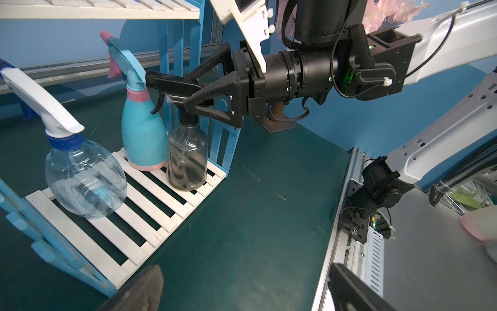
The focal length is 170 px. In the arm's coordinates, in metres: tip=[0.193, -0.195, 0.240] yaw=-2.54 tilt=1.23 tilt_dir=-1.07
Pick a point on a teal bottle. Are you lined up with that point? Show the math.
Teal bottle: at (143, 140)
Where the gripper would land if lowered straight down: (206, 309)
Error right in the image ~ -0.148 m
Error up in the image ~ 0.210 m
Image right, in the arm's axes = (cos(yaw), sin(yaw)) = (cos(-2.54), sin(-2.54)) = (-0.824, -0.566)
Image up, in the arm's axes = (-sin(yaw), cos(yaw)) = (0.566, -0.824)
Move = error right * image right + error up * image up = -0.148 * (-0.824, -0.566) + 0.210 * (0.566, -0.824) = (0.241, -0.089) m
Goal = tip + move = (0.193, -0.195) + (0.241, -0.089) = (0.434, -0.284) m
Length of the move = sqrt(0.241**2 + (-0.089)**2) = 0.257 m
Lined up (within 0.02 m)? 0.257 >= 0.02, so no
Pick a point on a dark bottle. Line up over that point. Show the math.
Dark bottle: at (187, 161)
Where the gripper would land if lowered straight down: (206, 309)
Error right in the image ~ -0.067 m
Error up in the image ~ 0.181 m
Image right, in the arm's axes = (cos(yaw), sin(yaw)) = (cos(-2.54), sin(-2.54)) = (-0.824, -0.566)
Image up, in the arm's axes = (-sin(yaw), cos(yaw)) = (0.566, -0.824)
Move = error right * image right + error up * image up = -0.067 * (-0.824, -0.566) + 0.181 * (0.566, -0.824) = (0.158, -0.111) m
Goal = tip + move = (0.193, -0.195) + (0.158, -0.111) = (0.351, -0.306) m
Length of the move = sqrt(0.158**2 + (-0.111)**2) = 0.193 m
Lined up before moving (within 0.02 m)? 0.193 >= 0.02, so no
